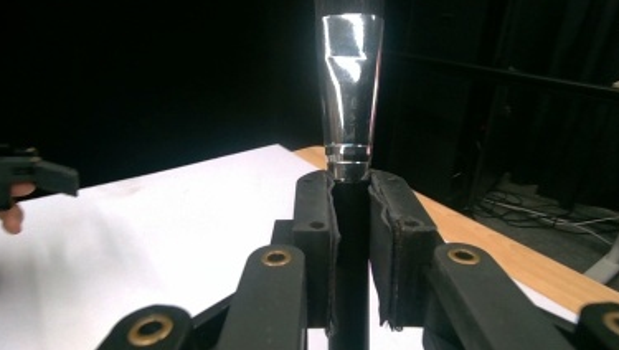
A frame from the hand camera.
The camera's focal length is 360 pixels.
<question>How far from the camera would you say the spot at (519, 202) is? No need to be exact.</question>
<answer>187 centimeters.</answer>
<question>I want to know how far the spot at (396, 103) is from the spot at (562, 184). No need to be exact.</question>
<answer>102 centimeters.</answer>
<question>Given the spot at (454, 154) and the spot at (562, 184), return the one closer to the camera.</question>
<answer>The spot at (454, 154).</answer>
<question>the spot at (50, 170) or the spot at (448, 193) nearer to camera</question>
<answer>The spot at (50, 170).</answer>
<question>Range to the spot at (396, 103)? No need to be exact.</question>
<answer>155 centimeters.</answer>
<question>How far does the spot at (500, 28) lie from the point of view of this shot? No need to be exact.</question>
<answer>158 centimeters.</answer>
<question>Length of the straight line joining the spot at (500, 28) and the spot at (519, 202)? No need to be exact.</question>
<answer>88 centimeters.</answer>
